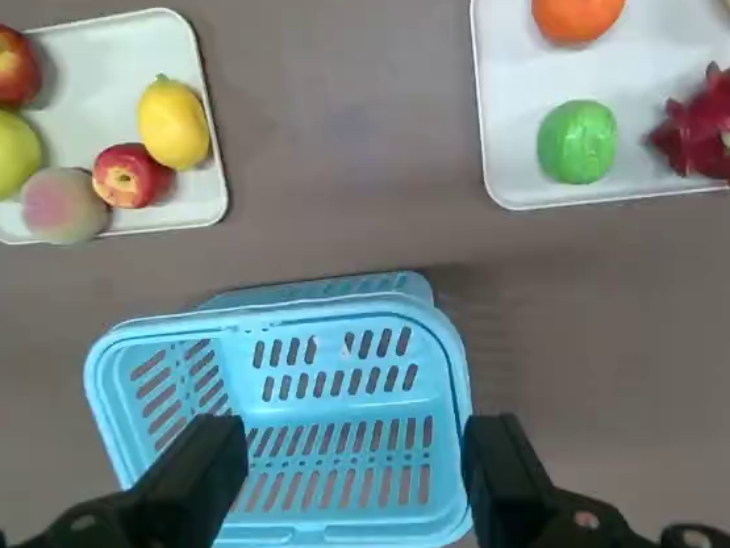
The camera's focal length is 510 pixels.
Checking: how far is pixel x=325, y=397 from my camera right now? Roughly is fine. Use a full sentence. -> The depth of pixel x=325, y=397 is 61 centimeters.
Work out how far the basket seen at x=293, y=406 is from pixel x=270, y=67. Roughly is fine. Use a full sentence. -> The vector from the basket seen at x=293, y=406 to pixel x=270, y=67 has a length of 39 centimeters.
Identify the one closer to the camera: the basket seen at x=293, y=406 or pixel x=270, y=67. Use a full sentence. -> Checking the basket seen at x=293, y=406 against pixel x=270, y=67, the one with less depth is pixel x=270, y=67.
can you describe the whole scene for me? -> two white trays holding colourful fruit-like items sit at the top left and top right of a brownish-grey surface. below them is an empty light blue plastic basket with slots in its sides and bottom. two black gripper fingers reach in from the bottom edge, one on each side of the picture.
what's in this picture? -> a light blue plastic basket sits between two dark gripper fingers on a brownish-grey surface, with two white trays of fruit-like items above it.
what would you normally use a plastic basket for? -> it's normally used for holding, storing or carrying things.
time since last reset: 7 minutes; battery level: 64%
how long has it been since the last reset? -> it's been 7 minutes since the last reset.
